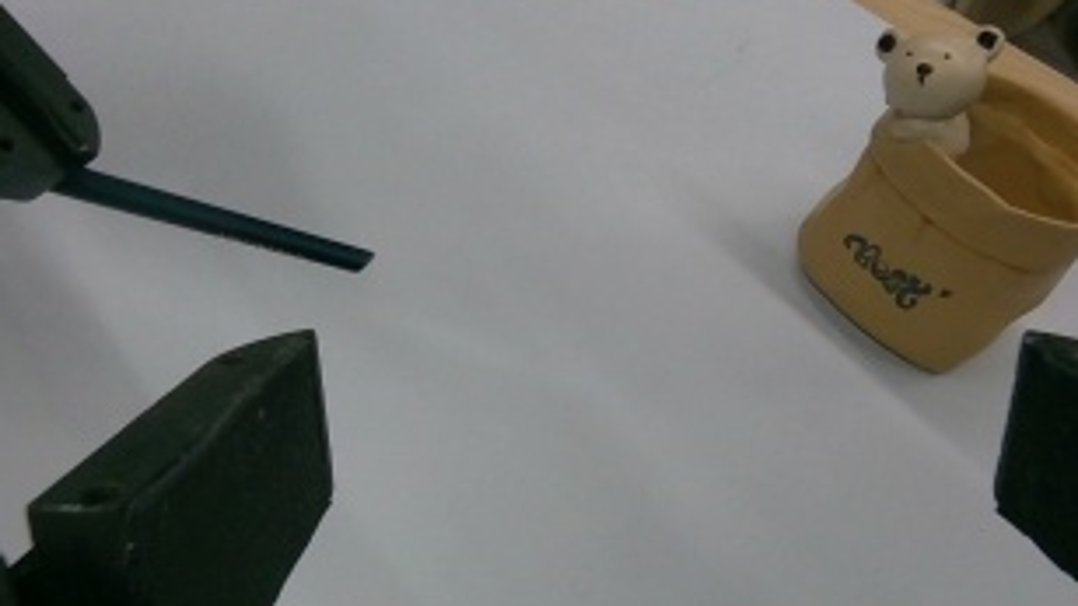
Could you tell me the width of the tan sack-shaped pot? Roughly is fine.
96 millimetres
distance from camera to the tan sack-shaped pot? Roughly is fine.
231 millimetres
